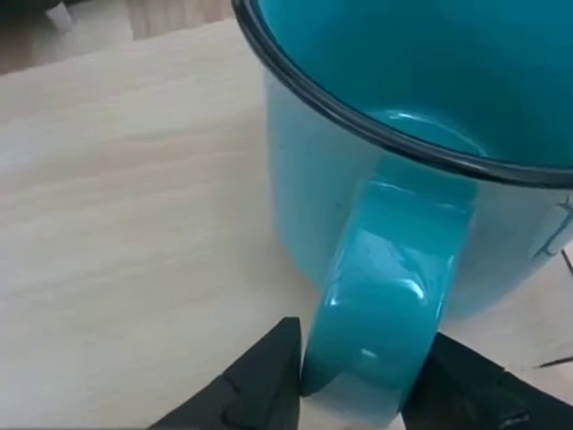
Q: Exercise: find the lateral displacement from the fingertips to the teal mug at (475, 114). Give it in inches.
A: 2.1 inches right
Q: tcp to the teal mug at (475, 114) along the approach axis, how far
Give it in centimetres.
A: 8.0 centimetres
